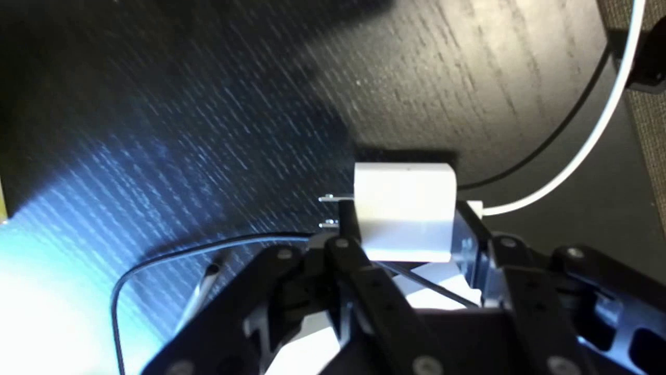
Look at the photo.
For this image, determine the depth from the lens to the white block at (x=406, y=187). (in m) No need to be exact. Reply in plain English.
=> The white block at (x=406, y=187) appears at a camera distance of 0.16 meters.
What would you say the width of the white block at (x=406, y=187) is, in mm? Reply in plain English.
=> A grasp on the white block at (x=406, y=187) requires a jaw opening of about 41 millimeters.
